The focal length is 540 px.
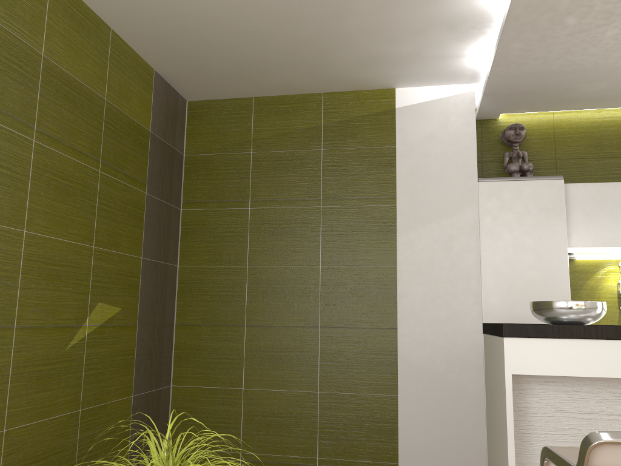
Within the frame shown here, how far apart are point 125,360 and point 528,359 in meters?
2.23

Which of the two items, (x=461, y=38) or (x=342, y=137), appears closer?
(x=461, y=38)

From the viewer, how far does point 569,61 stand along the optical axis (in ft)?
10.4

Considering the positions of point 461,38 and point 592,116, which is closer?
point 461,38

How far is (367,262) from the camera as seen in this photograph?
3634 mm

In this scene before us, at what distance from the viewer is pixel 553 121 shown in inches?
158

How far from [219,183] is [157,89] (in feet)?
2.53

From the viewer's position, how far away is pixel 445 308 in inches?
138

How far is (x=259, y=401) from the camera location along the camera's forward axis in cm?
363

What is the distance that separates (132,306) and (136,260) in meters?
0.29

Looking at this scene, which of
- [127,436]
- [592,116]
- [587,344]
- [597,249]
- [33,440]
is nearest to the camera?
[587,344]

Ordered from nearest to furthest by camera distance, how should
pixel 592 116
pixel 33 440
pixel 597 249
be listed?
pixel 33 440
pixel 597 249
pixel 592 116

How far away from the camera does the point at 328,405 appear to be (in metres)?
3.53

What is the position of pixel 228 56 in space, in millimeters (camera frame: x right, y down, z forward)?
(-516, -1105, 3374)

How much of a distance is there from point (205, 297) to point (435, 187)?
1.78m

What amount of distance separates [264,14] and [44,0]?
107cm

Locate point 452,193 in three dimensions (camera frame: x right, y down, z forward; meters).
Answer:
(0.95, -0.27, 3.60)

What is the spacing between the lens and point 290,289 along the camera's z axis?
371 centimetres

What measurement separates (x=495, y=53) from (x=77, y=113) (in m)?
2.32

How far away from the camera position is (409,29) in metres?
3.02

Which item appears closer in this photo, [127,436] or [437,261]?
[127,436]

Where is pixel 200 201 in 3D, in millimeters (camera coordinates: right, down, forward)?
(-805, -229, 3935)

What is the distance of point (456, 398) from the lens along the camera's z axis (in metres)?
3.40
